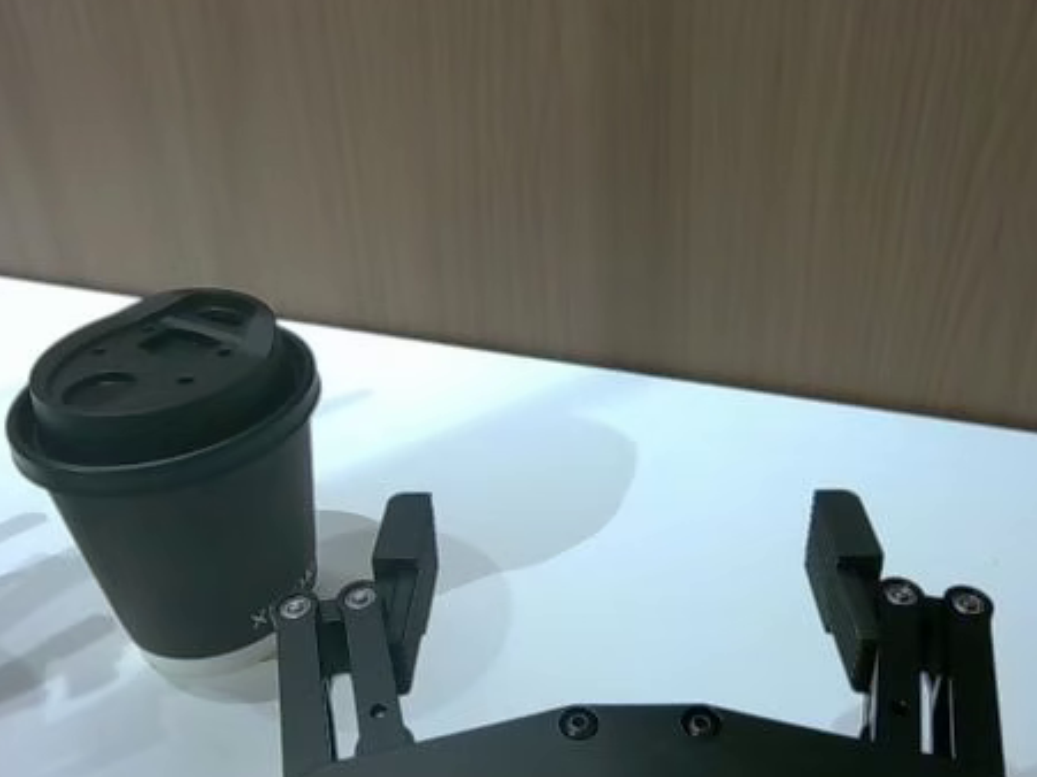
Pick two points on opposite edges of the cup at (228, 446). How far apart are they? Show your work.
Real size ~ 8.2 cm
Edges: (79, 545), (321, 386)
Size in the image = sqrt((321 - 79)**2 + (545 - 386)**2) = 290 px
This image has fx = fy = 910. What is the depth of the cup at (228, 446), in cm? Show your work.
Depth = focal length * real size / size in the image = 910 * 8.2 / 290 = 25.7 cm
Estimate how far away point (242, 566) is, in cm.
27.2
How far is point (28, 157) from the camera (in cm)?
53.7
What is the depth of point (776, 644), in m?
0.30
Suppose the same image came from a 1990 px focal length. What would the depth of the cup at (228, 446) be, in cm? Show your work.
Depth = focal length * real size / size in the image = 1990 * 8.2 / 290 = 56.3 cm
